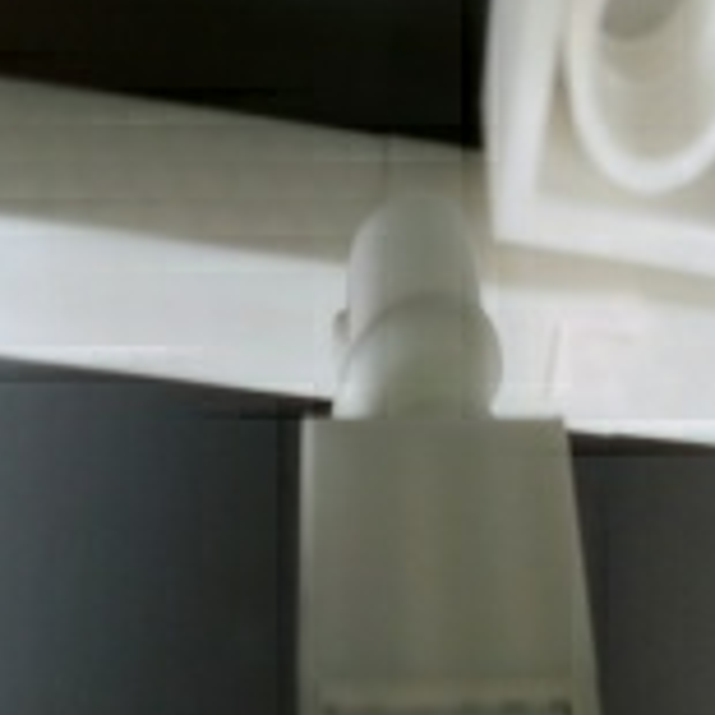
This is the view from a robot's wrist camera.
Find the difference in distance from the camera, the spot at (219, 708) versus the spot at (615, 108).
A) 4.6 cm
B) 11.5 cm
C) 18.2 cm
D) 7.3 cm
B)
Find the difference in distance from the camera, the spot at (274, 29) versus the spot at (431, 625).
A) 8.7 cm
B) 5.7 cm
A)
Find the difference in distance from the camera, the spot at (237, 643) versus the spot at (375, 611).
A) 16.4 cm
B) 9.2 cm
A)
